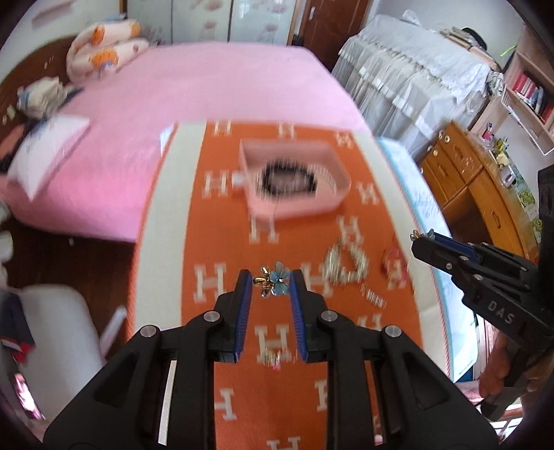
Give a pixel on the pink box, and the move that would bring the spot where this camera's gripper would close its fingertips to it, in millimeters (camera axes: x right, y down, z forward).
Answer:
(294, 204), offset (36, -57, 195)

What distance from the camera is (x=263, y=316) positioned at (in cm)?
25.5

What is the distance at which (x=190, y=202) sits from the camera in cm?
33.1

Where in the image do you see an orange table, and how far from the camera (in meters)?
(225, 242), 0.303 meters

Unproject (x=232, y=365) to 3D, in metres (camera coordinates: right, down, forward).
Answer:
(-0.048, 0.180, 0.214)

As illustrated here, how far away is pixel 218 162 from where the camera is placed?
1.272 feet

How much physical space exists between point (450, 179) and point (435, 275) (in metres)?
0.933

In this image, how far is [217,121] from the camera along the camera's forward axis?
1.512 feet

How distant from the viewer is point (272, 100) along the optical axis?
804mm

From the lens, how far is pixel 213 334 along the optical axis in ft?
0.226

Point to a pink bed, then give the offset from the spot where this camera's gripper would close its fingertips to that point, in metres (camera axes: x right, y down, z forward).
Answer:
(215,87), offset (-0.261, -0.645, 0.693)

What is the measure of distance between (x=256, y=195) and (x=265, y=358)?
0.728 feet

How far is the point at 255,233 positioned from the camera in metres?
0.319

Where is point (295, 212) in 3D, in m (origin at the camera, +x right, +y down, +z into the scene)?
(0.039, -0.012, 0.343)

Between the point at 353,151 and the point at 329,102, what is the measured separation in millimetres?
576

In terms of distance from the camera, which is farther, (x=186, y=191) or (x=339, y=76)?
(x=339, y=76)

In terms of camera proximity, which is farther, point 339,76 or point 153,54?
point 339,76

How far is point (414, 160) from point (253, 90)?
46.55 inches

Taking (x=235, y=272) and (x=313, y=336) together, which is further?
(x=235, y=272)

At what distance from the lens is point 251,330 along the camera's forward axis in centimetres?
24.3
